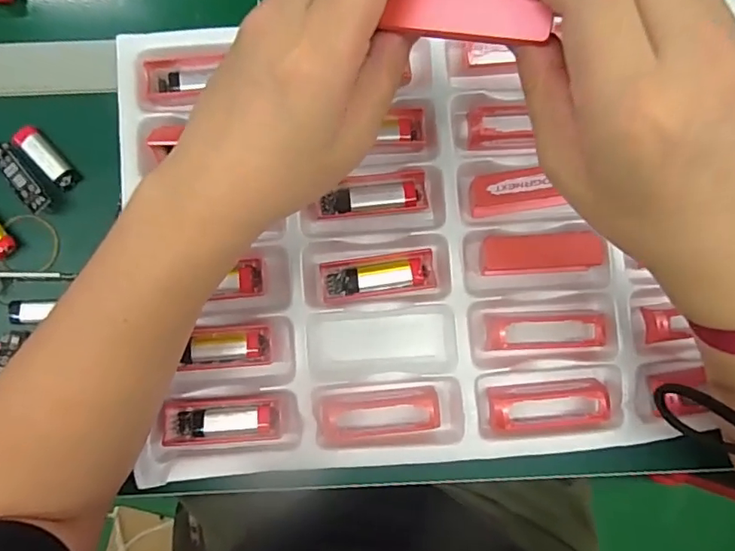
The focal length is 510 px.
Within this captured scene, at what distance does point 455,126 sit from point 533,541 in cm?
37.0

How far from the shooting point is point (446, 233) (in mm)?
356

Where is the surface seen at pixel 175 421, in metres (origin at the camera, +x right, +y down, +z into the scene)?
(-0.133, 0.102, 0.359)

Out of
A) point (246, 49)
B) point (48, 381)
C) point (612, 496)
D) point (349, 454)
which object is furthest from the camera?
point (612, 496)

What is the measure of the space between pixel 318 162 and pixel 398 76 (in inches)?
2.07

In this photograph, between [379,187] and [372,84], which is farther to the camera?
[379,187]

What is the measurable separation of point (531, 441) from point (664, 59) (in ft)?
0.85

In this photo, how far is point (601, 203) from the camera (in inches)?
7.97

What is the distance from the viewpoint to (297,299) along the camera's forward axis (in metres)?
0.35

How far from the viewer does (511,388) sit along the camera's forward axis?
0.35 metres

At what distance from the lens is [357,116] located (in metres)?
0.22

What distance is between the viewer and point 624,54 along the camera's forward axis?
156mm

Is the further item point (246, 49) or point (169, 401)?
point (169, 401)

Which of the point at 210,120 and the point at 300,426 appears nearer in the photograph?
the point at 210,120

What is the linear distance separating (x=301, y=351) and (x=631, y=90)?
255mm

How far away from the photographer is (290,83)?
19.0 centimetres

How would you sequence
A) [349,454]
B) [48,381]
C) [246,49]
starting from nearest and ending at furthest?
[246,49] < [48,381] < [349,454]

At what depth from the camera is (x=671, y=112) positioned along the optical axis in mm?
160

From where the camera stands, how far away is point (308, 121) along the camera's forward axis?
201mm

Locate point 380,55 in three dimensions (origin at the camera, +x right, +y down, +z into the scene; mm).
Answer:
(6, -93, 217)

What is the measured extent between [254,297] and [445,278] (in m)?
0.14

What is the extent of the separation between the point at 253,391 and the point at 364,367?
7.8 centimetres

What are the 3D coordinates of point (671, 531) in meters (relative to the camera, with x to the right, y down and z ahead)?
(0.568, 0.478, 0.942)
